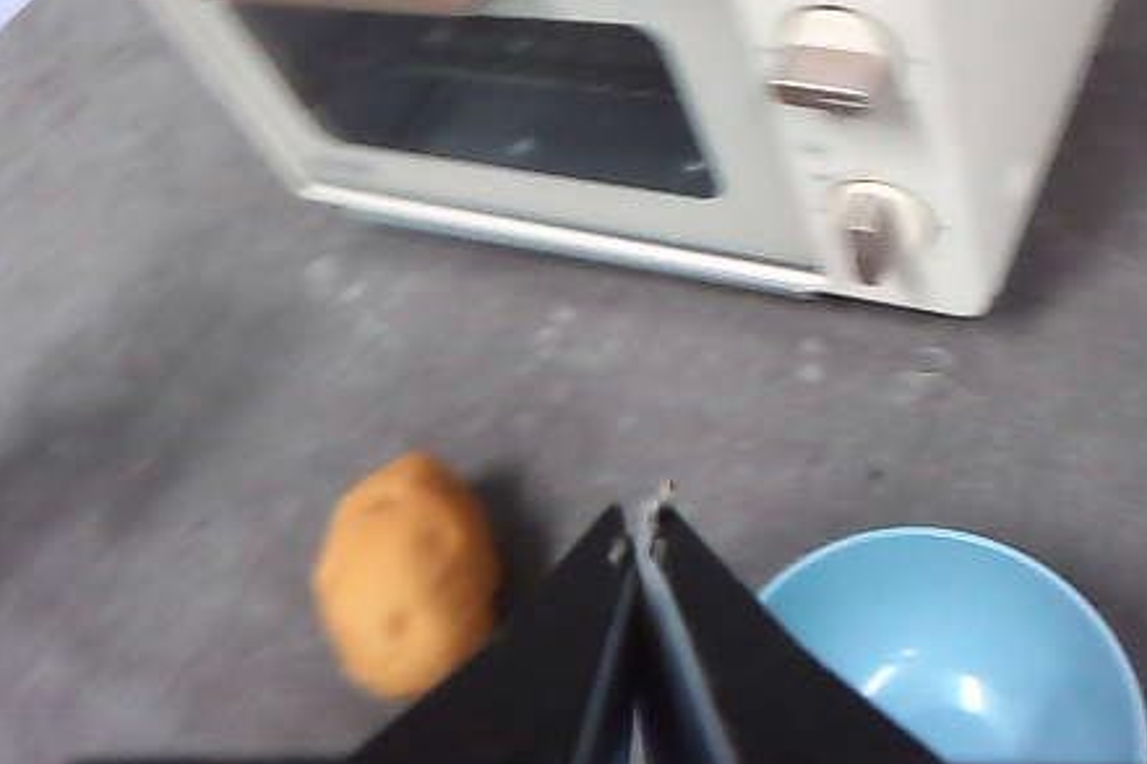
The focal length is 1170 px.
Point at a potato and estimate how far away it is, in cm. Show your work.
Position in the image: (405, 574)
Endpoints: (322, 619), (490, 535)
Apparent size = √((490 − 322)² + (619 − 535)²) = 188 px
Actual size ≈ 6.6 cm
Depth = focal length × actual size / apparent size = 1170 × 6.6 / 188 = 41.1 cm
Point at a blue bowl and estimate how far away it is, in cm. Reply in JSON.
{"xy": [958, 632], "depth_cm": 37.7}
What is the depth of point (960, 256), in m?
0.42
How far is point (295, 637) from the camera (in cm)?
47.9
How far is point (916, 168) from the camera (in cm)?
38.7
